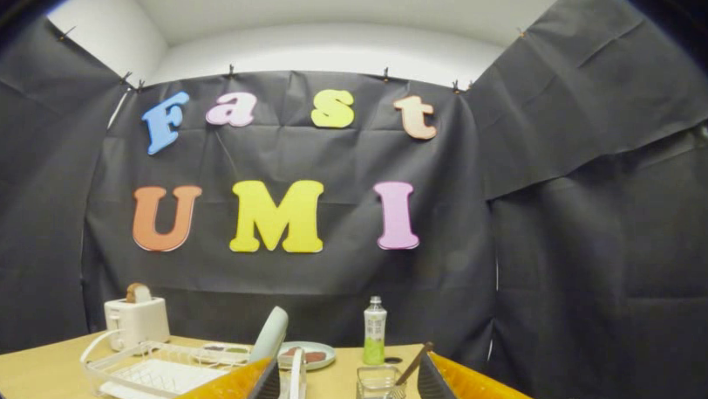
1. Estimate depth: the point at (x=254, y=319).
Approximately 88.3 cm.
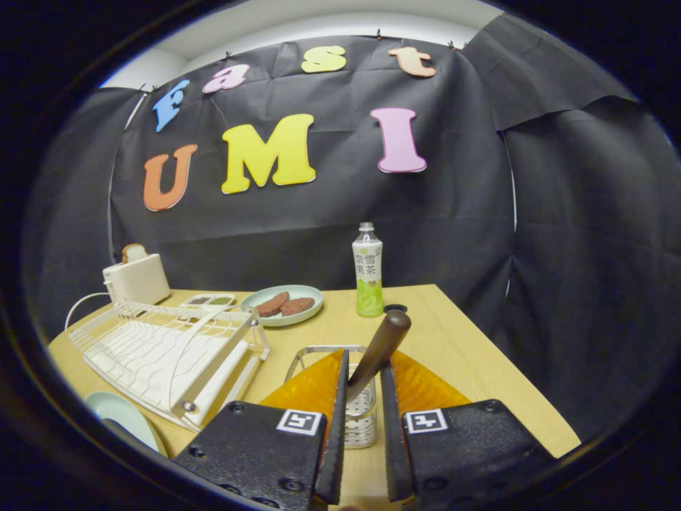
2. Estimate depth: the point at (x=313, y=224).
Approximately 73.9 cm.
